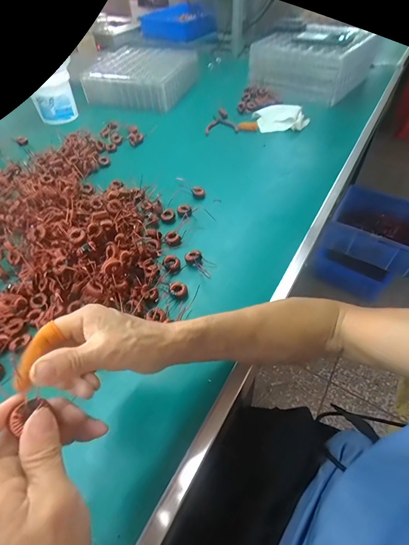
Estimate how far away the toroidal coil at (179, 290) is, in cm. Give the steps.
Edges: (168, 290), (187, 290)
True size ≈ 2.8 cm
Size in the image = 187 − 168 = 19 px
Focal length ≈ 290 px
Distance from the camera = focal length × true size ÷ size in the image = 290 × 2.8 ÷ 19 = 42.7 cm
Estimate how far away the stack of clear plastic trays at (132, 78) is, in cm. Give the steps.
Edges: (81, 73), (195, 82)
True size ≈ 36.8 cm
Size in the image = √((195 − 81)² + (82 − 73)²) = 114 px
Distance from the camera = focal length × true size ÷ size in the image = 290 × 36.8 ÷ 114 = 93.6 cm
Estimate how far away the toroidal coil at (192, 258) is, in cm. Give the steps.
Edges: (184, 258), (202, 258)
True size ≈ 2.9 cm
Size in the image = 202 − 184 = 18 px
Distance from the camera = focal length × true size ÷ size in the image = 290 × 2.9 ÷ 18 = 46.7 cm
